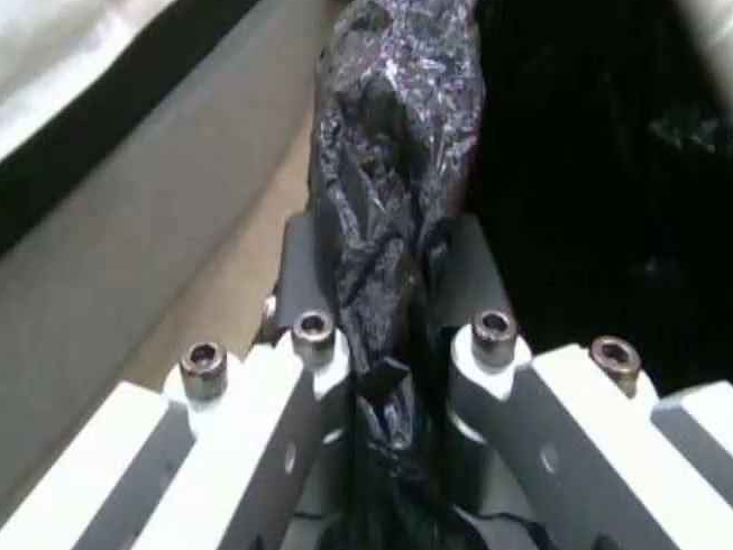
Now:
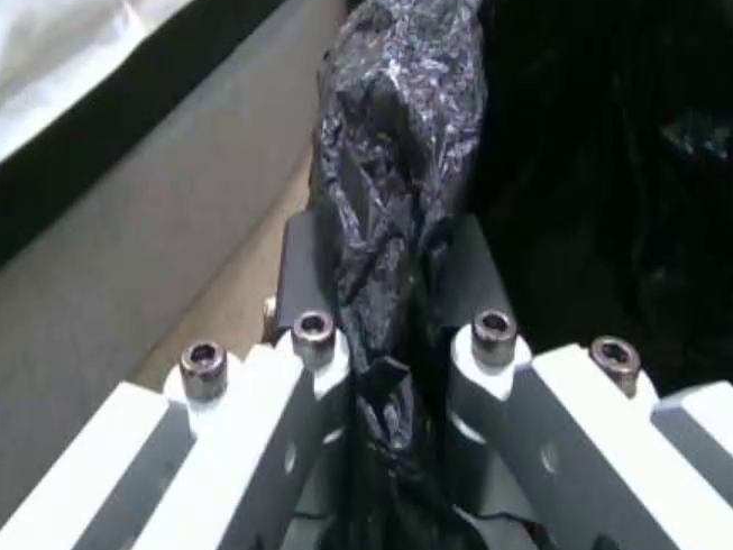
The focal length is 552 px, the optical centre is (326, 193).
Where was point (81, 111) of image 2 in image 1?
[66, 113]
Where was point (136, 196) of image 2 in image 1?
[121, 194]
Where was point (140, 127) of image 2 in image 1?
[125, 125]
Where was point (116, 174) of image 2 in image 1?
[101, 172]
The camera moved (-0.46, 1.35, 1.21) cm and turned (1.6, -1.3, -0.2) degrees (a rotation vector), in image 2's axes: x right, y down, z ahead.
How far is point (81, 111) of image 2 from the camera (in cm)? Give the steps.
Same point in image 1: (66, 113)
Lens distortion: small, but non-square pixels can throw off triangulation
Depth ≈ 47.8 cm
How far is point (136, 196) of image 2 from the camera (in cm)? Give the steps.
Same point in image 1: (121, 194)
Lens distortion: small
With the camera's turn undone = (121, 194) rotated by (-1.6, 1.3, 0.2) degrees = (135, 209)
Parallax in y = 209 − 196 = 13 px
Pixels from centre = 209 − 193 = 16 px
Depth = (focal length × move down − pixels from centre × move ahead) ÷ parallax = (552 × 1.35 − 16 × 1.21) ÷ 13 = (745.2 − 19.36) ÷ 13 = 725.84 ÷ 13 = 55.8 cm
